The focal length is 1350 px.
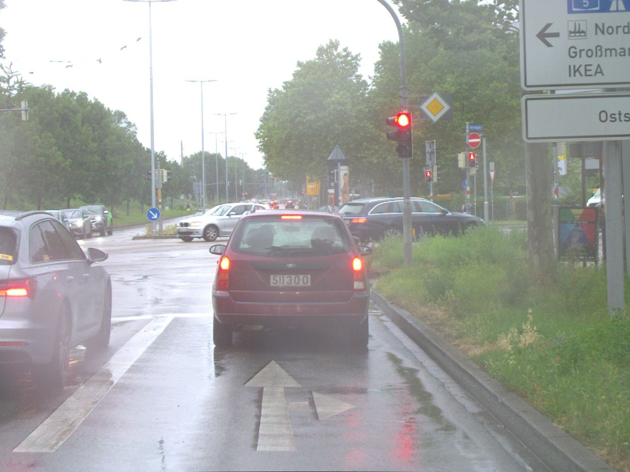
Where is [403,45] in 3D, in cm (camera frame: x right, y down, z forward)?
(96, -205, 1464)

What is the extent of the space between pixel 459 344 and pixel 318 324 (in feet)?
4.81

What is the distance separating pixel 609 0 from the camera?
14295mm

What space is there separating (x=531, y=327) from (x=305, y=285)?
243cm

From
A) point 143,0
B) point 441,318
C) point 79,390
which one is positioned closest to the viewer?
point 79,390

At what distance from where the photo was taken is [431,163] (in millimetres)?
14711

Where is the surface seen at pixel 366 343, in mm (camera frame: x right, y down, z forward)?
(558, 1159, 14649)

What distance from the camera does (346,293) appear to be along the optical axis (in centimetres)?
1387

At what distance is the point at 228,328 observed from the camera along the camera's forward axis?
14.0 m

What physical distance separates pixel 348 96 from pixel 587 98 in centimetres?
255

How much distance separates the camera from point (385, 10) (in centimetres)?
1452

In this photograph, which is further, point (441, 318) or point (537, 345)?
point (441, 318)

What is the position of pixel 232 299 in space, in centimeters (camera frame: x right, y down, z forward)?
(-84, 64, 1379)

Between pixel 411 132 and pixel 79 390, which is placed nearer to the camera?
pixel 79 390

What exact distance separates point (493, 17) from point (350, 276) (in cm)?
322

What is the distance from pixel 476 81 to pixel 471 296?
313 centimetres

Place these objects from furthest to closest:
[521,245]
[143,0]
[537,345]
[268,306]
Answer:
[143,0] → [521,245] → [268,306] → [537,345]

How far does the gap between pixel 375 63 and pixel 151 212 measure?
44.5 meters

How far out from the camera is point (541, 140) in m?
14.4

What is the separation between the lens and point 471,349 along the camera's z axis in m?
13.1

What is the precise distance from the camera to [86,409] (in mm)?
10258

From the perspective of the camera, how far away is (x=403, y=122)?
14.7 meters

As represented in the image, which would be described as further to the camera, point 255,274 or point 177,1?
point 177,1
